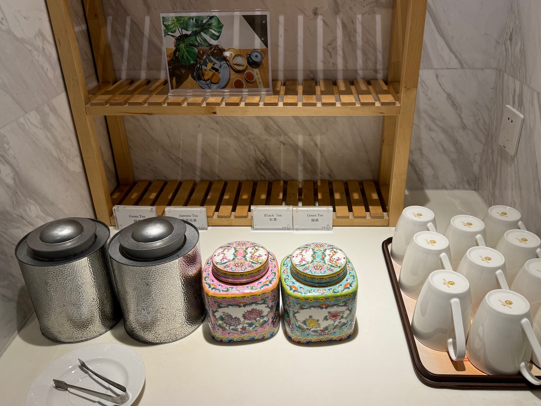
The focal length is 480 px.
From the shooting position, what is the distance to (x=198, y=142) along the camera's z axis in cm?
147

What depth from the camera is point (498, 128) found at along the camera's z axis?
4.33 feet

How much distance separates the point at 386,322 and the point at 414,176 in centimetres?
63

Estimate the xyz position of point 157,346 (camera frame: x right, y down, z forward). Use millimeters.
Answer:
(-230, 293, 993)

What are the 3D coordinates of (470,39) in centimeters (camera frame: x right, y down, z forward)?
(55, -45, 130)

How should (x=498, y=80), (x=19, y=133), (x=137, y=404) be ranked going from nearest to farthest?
(x=137, y=404) < (x=19, y=133) < (x=498, y=80)

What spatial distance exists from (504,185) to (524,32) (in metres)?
0.40

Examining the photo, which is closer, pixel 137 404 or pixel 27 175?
pixel 137 404

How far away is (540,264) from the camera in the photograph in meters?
0.91

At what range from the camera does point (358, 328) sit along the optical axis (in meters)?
1.00

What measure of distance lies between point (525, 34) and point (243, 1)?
0.72 metres

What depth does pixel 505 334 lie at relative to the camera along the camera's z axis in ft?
2.64

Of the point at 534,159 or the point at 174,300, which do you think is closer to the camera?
the point at 174,300

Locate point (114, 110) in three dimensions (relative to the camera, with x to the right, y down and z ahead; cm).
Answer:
(-39, -23, 120)

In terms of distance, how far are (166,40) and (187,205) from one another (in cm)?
46

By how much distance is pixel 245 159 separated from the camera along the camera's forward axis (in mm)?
1490

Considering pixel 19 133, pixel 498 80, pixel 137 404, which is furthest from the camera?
pixel 498 80

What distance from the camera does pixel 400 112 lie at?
117cm

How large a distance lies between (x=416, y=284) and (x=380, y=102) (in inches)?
17.8

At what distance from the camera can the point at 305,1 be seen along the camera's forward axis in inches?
50.2

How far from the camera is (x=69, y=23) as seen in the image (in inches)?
44.6

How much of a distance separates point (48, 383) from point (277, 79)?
940mm
